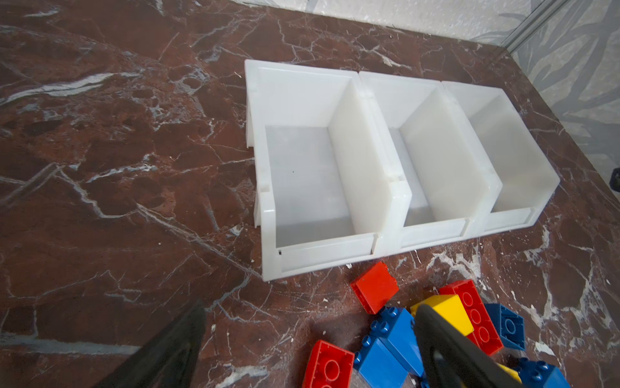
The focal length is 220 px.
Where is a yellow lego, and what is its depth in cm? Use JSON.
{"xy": [446, 305], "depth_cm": 21.7}
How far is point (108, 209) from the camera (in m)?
0.196
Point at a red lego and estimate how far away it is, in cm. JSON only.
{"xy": [375, 287], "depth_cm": 22.0}
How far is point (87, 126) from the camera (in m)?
0.219
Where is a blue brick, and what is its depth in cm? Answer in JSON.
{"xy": [509, 325], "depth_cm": 24.5}
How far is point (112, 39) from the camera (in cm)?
26.7
